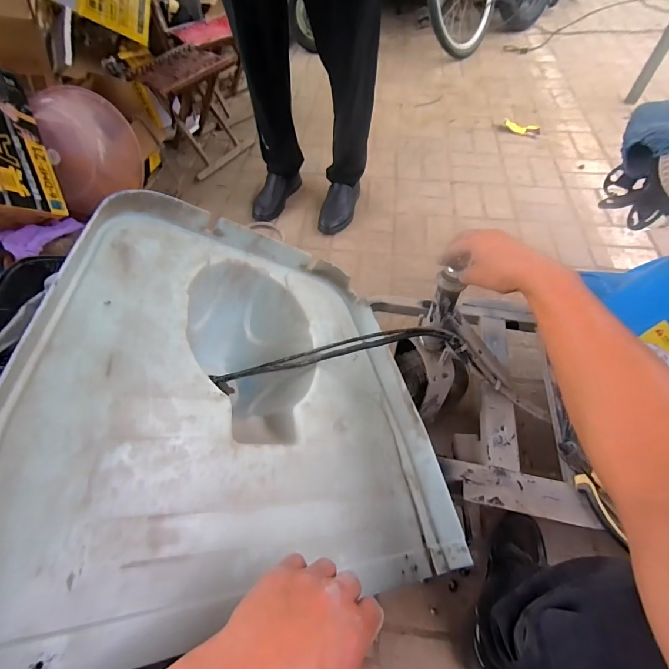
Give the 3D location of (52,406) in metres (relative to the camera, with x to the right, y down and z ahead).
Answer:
(-0.250, 0.064, 0.315)

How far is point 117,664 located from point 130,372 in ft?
0.769

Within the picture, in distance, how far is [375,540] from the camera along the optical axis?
0.437m

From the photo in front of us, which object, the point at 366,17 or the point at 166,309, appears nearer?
the point at 166,309

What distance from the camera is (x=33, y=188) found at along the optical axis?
2.946 feet

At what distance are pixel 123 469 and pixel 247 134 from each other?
1459 mm

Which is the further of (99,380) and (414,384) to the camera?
(414,384)

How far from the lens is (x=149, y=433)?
0.348 m

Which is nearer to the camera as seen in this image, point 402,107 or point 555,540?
point 555,540

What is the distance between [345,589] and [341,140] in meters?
1.050

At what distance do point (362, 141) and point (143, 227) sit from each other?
29.99 inches

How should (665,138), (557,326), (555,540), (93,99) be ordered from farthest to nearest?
(93,99), (555,540), (665,138), (557,326)

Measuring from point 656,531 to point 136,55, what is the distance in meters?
1.991

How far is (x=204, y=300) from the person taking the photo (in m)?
0.578

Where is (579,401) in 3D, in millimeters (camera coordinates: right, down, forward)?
(219, 59, 318)

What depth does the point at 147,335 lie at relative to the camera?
39.9cm

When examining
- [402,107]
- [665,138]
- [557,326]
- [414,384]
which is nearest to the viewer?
[557,326]

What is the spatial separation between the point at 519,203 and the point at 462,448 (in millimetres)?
954

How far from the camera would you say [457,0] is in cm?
168.1

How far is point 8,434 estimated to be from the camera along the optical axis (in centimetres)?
28.6

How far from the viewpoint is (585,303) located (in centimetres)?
33.8

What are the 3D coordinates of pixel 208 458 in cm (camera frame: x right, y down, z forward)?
(-13.0, 12.8, 36.8)

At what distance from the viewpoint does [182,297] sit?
1.500ft
